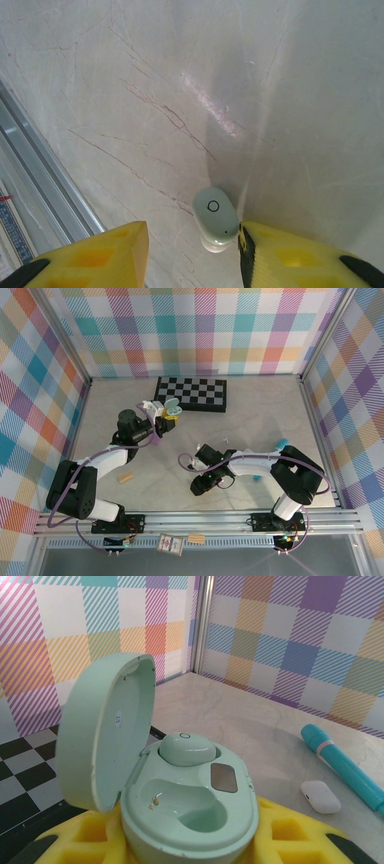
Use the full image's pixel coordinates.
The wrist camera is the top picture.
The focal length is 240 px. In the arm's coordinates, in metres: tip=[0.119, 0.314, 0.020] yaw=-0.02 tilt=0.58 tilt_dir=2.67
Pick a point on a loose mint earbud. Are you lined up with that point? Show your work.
Loose mint earbud: at (215, 223)
Spot straight below the gripper: (194, 232)
Gap right in the picture ≈ 0.009 m
Gap up in the picture ≈ 0.007 m
Picture right, in the arm's axes = (cos(yaw), sin(yaw)) = (cos(-0.02), sin(-0.02)) = (1.000, -0.020)
Picture up, in the arm's axes = (-sin(yaw), cos(yaw)) = (0.020, 1.000)
Move = gap right × picture right + gap up × picture up = 0.009 × (1.000, -0.020) + 0.007 × (0.020, 1.000) = (0.009, 0.007) m
New position = tip + move = (0.119, 0.314) + (0.009, 0.007) = (0.128, 0.321) m
Distance to move = √(0.009² + 0.007²) = 0.011 m
Lined up (within 0.02 m)? 0.011 < 0.02, so yes
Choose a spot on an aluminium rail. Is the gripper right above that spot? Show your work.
Aluminium rail: at (36, 162)
Spot straight below the gripper: (194, 232)
Gap right in the picture ≈ -0.144 m
Gap up in the picture ≈ 0.005 m
Picture right, in the arm's axes = (cos(yaw), sin(yaw)) = (cos(-0.02), sin(-0.02)) = (1.000, -0.020)
Picture up, in the arm's axes = (-sin(yaw), cos(yaw)) = (0.020, 1.000)
Move = gap right × picture right + gap up × picture up = -0.144 × (1.000, -0.020) + 0.005 × (0.020, 1.000) = (-0.144, 0.008) m
New position = tip + move = (0.119, 0.314) + (-0.144, 0.008) = (-0.025, 0.322) m
Distance to move = √((-0.144)² + 0.008²) = 0.144 m
Lined up (within 0.02 m)? 0.144 ≥ 0.02, so no
